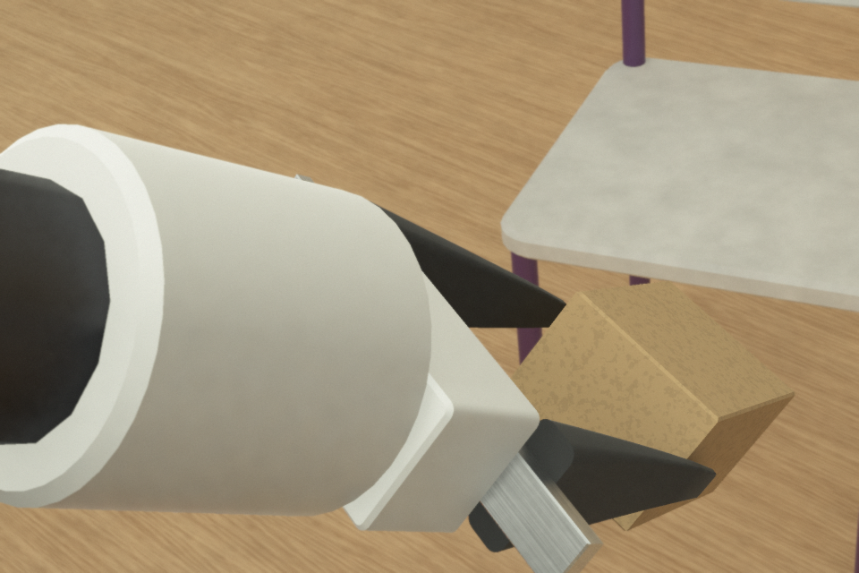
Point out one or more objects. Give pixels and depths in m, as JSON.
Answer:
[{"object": "box", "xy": [652, 379], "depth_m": 0.441}]

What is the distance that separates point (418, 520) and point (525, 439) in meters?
0.03

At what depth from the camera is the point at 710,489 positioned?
0.50m

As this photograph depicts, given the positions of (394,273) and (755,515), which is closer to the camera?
(394,273)

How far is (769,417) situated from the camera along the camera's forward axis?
0.49 m

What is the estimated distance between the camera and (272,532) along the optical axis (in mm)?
2052

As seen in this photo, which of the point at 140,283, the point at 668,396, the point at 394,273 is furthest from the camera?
the point at 668,396

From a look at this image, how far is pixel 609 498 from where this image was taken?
0.41m

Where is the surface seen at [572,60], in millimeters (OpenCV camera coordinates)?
(261, -414, 3014)

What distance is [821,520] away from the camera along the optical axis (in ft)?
6.49

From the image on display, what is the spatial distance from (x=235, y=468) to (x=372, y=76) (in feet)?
9.01

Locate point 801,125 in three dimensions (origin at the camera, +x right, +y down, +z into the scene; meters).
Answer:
(0.416, -0.180, 1.842)

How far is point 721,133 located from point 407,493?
5.041ft

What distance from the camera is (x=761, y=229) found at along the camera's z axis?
1.68 m

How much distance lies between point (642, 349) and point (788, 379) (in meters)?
1.81

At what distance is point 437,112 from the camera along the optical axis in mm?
2900

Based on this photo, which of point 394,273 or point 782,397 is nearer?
point 394,273

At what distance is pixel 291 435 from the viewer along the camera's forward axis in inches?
12.81
